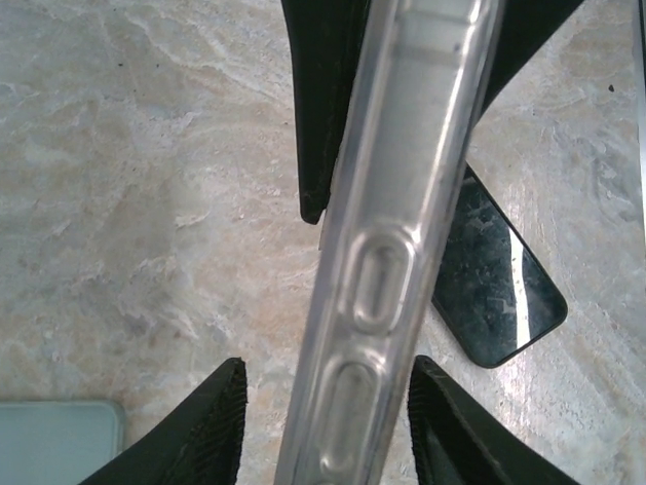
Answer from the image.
point (211, 36) observed depth: 31.2 cm
point (624, 186) observed depth: 28.6 cm
point (175, 13) distance to camera: 31.7 cm
d(point (591, 371), point (175, 13)): 40.1 cm
range to point (163, 97): 30.3 cm
point (591, 371) observed depth: 26.3 cm
point (621, 184) depth value: 28.6 cm
camera depth of point (202, 134): 29.7 cm
